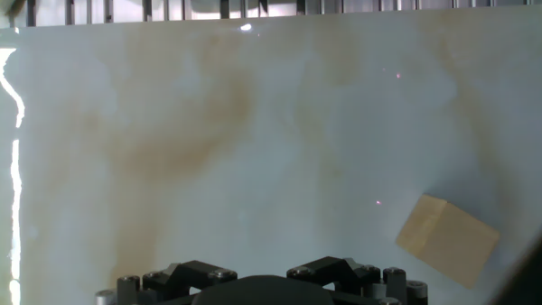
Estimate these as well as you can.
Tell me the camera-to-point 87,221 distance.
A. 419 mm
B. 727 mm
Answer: A. 419 mm
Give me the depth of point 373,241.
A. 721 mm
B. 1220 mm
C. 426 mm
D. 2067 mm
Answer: C. 426 mm
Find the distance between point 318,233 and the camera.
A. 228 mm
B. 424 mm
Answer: B. 424 mm
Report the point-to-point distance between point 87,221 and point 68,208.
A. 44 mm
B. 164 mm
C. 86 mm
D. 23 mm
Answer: D. 23 mm
